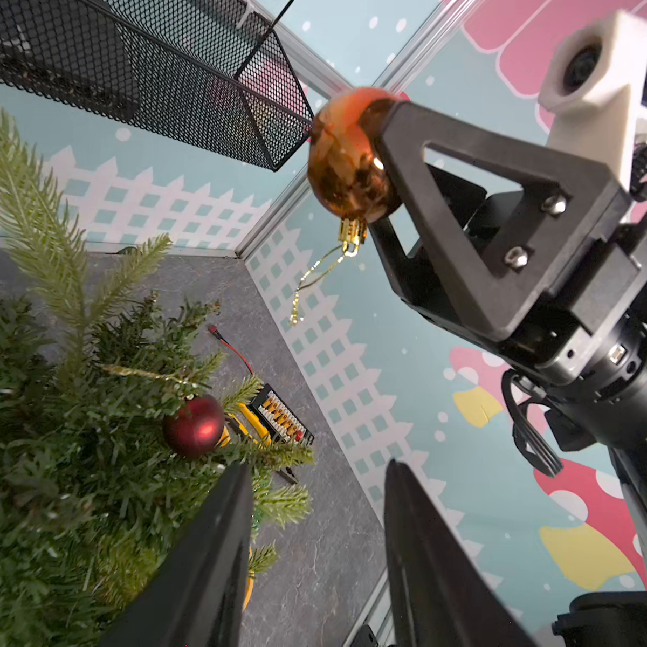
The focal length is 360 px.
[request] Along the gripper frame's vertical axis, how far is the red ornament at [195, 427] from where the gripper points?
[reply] Go 25 mm down.
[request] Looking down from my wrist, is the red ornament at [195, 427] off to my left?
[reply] Yes
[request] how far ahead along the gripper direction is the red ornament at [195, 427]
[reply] The red ornament at [195, 427]: 58 mm.
